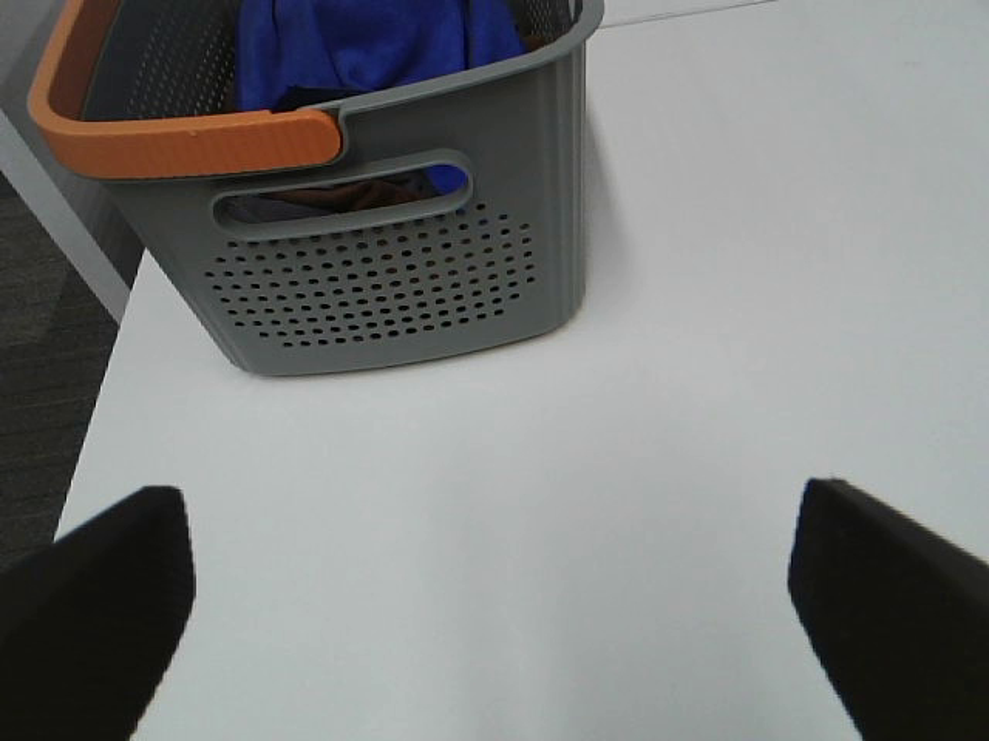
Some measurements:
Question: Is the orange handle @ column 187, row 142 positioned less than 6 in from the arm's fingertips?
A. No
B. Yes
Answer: A.

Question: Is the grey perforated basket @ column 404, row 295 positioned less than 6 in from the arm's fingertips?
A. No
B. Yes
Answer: A.

